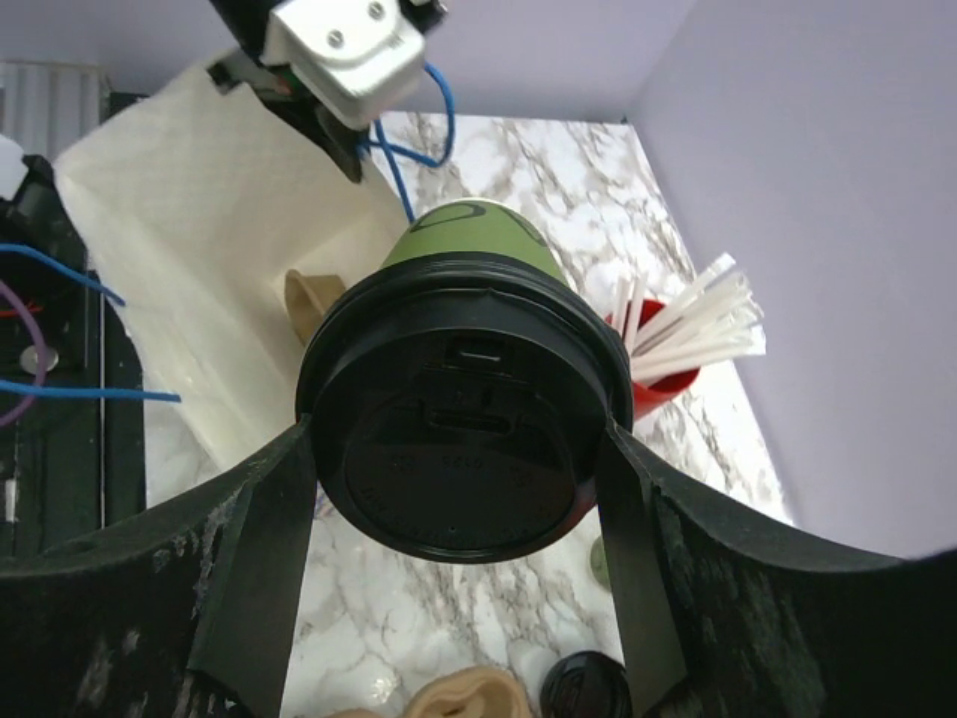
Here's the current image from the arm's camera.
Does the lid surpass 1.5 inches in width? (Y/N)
Y.
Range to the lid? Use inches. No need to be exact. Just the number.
6
